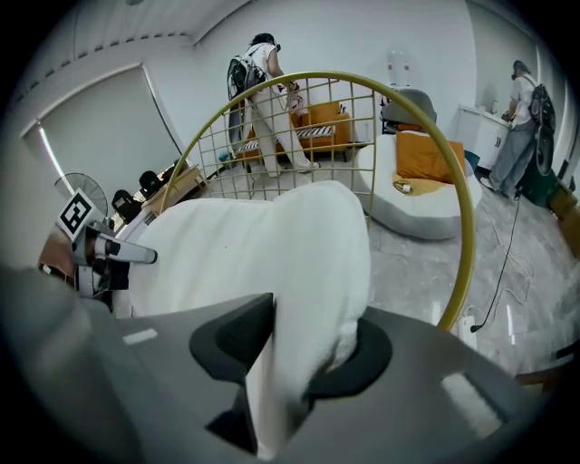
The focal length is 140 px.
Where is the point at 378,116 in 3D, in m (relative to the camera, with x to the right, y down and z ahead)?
(1.127, -1.496, 1.322)

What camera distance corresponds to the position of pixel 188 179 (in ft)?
4.834

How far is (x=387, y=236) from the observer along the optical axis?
2.413 feet

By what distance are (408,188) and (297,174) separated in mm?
1126

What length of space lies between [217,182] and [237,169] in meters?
0.447

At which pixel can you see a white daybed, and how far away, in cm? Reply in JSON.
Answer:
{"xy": [416, 200], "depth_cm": 62.0}

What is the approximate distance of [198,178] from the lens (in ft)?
6.588

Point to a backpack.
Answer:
(257, 82)

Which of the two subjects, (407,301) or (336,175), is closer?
(407,301)

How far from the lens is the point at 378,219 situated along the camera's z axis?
2.585ft

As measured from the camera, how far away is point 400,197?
66.5 cm

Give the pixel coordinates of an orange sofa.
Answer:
(317, 122)

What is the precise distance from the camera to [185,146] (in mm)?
1699

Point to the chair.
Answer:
[467,240]

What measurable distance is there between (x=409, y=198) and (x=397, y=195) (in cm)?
7.5

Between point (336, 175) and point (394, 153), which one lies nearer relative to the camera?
point (394, 153)

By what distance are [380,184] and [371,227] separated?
27.9 centimetres

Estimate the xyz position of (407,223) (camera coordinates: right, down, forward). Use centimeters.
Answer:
(63.2, -3.3, 62.8)

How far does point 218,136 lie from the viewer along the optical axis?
7.066ft

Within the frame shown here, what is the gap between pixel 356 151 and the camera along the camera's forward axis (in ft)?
5.432

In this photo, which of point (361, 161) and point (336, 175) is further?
point (336, 175)
